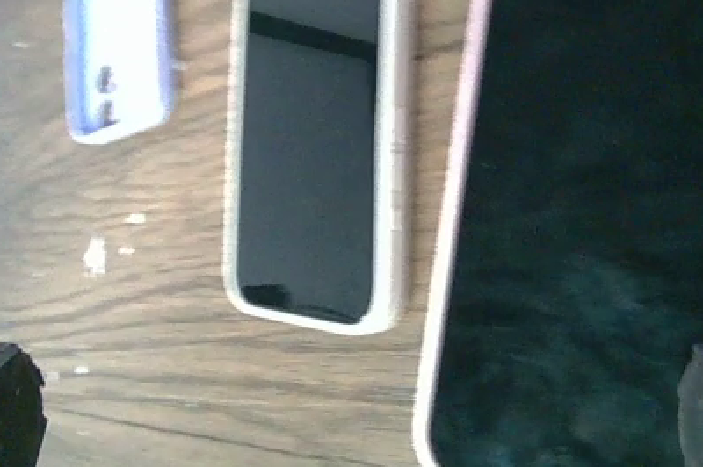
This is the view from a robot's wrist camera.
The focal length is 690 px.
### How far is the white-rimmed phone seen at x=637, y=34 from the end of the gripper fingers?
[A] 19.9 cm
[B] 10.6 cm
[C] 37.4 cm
[B]

